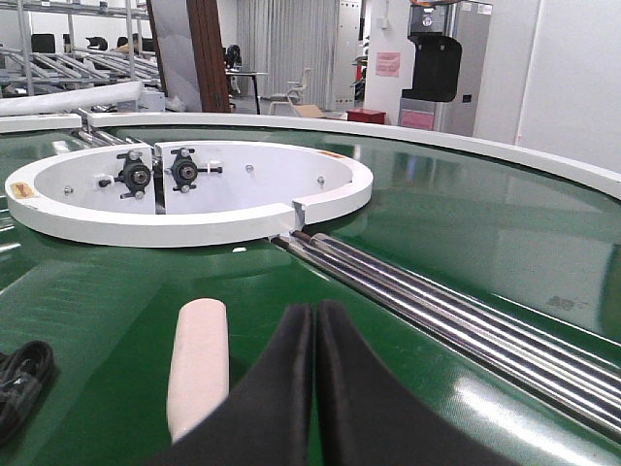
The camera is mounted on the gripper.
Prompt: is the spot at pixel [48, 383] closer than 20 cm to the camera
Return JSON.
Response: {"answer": false}

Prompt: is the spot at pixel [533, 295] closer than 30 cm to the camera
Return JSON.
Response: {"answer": false}

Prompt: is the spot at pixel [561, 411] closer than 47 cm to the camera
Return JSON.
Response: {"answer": true}

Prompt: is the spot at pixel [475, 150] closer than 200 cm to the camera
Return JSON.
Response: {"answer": true}

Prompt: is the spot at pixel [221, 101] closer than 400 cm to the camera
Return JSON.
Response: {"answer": true}

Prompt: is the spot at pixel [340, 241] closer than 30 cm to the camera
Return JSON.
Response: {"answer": false}

